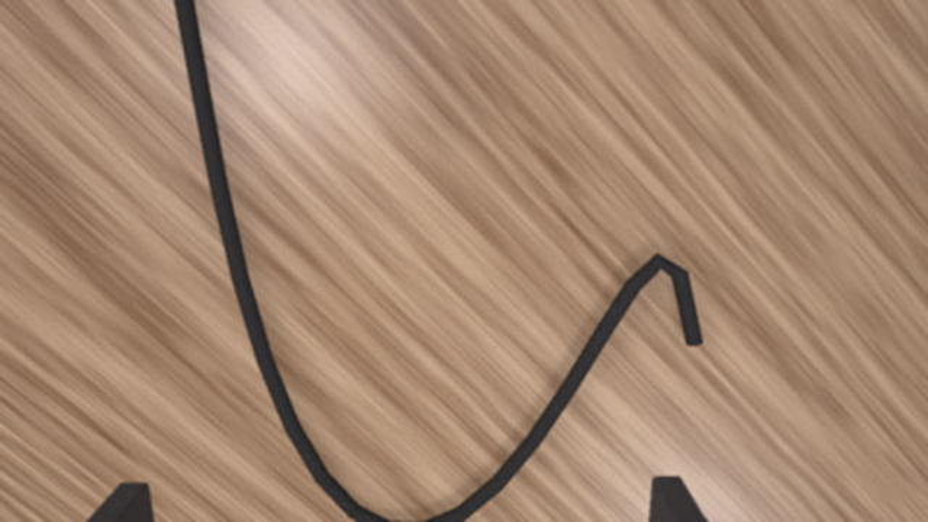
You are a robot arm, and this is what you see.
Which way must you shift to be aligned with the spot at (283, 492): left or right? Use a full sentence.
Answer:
The lateral correction needed for the spot at (283, 492) is to the left.
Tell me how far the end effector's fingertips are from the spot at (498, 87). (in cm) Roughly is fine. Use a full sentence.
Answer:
The distance from the fingertips to the spot at (498, 87) is 9 cm.
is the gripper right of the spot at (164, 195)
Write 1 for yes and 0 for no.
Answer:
1
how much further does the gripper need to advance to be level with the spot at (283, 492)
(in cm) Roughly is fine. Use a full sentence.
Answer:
To be level with the spot at (283, 492), the gripper must still advance 5 cm.
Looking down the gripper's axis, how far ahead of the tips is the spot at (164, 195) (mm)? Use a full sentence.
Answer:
For the fingertips to be even with the spot at (164, 195), the arm must advance 51 mm.
